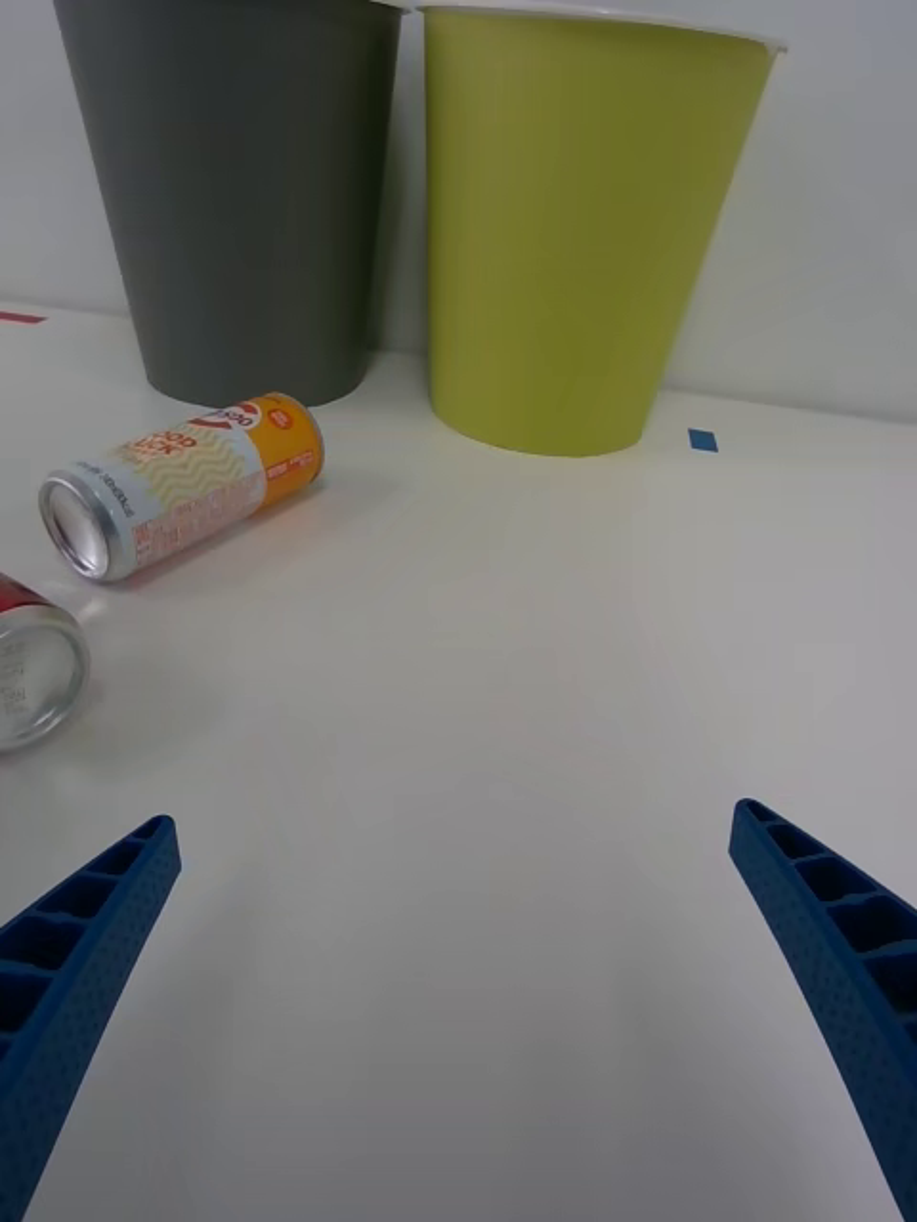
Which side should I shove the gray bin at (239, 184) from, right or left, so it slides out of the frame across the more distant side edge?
left
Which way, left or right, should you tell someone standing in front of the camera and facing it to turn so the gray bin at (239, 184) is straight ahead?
right
